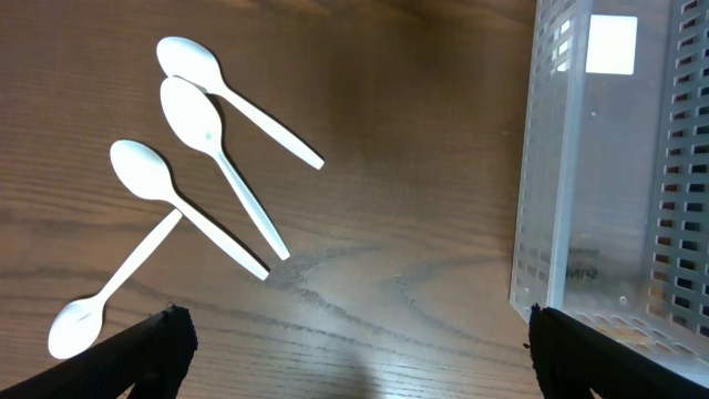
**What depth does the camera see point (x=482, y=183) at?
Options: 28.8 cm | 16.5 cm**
28.8 cm

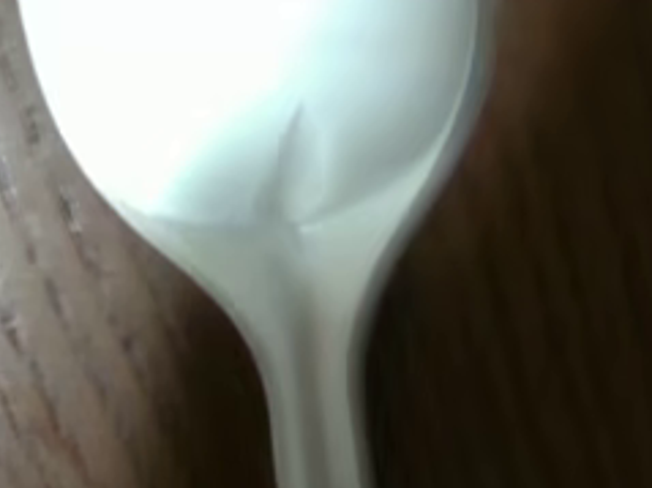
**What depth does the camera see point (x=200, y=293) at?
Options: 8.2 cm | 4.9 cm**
8.2 cm

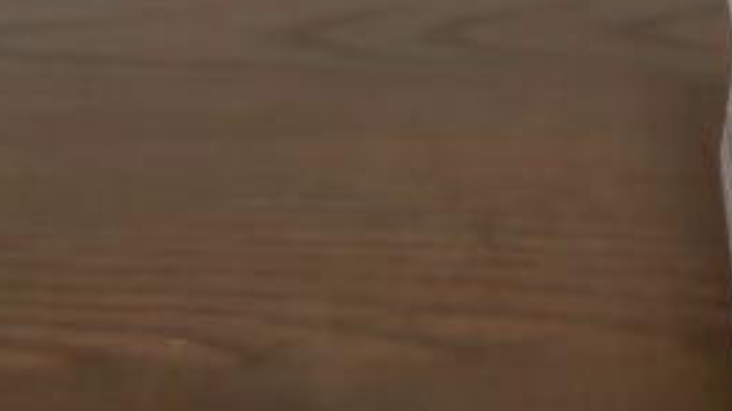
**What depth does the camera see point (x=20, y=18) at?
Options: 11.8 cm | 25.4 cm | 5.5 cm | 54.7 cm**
54.7 cm

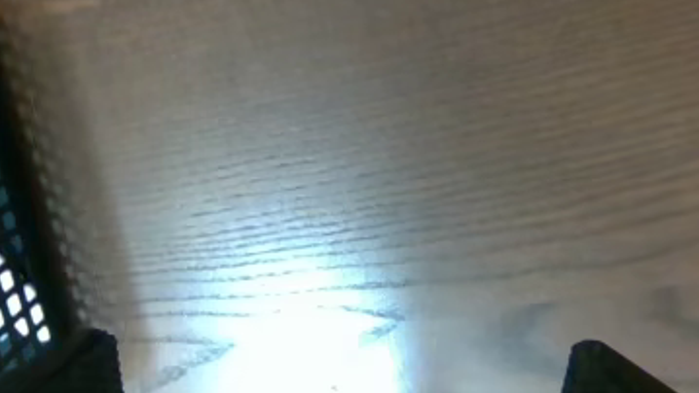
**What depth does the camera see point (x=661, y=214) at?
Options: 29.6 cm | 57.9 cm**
29.6 cm

